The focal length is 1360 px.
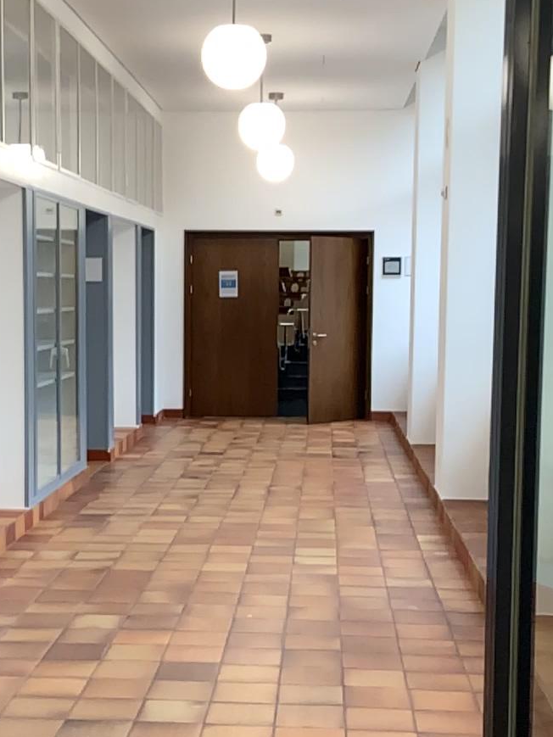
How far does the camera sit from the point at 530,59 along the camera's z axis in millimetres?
2860

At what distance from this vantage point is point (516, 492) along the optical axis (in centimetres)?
288

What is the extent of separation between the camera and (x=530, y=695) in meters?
4.42

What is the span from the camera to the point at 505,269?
2850 millimetres

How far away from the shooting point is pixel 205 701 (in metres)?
4.85
